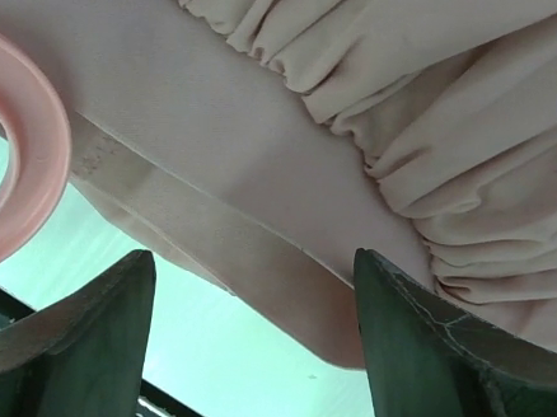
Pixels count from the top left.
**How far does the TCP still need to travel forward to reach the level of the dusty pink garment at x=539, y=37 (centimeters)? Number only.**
4.6

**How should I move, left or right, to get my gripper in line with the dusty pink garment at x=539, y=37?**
right

